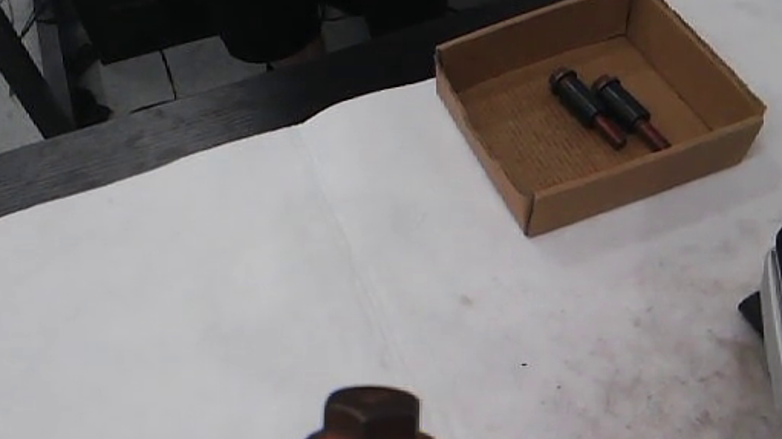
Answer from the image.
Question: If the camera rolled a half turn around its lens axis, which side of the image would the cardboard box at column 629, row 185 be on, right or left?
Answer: Left.

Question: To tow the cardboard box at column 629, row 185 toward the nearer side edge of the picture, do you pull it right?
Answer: Yes.

